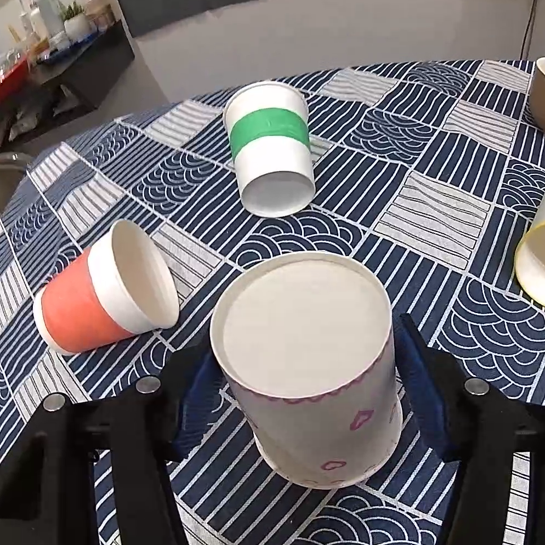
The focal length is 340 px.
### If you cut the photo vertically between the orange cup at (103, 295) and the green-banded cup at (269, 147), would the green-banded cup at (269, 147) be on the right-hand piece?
yes

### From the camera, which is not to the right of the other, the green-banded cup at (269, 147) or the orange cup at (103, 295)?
the orange cup

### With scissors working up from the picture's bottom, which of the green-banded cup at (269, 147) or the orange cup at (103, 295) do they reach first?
the orange cup

